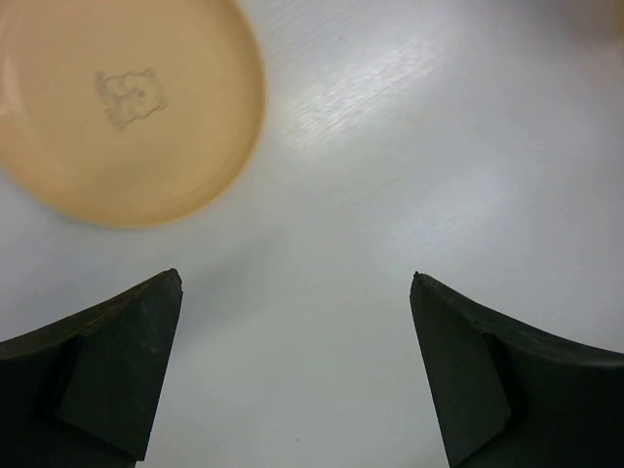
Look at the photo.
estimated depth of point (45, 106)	27.4 cm
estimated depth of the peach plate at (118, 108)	28.3 cm
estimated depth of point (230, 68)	28.9 cm
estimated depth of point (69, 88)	27.4 cm
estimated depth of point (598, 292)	41.4 cm
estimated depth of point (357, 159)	33.1 cm
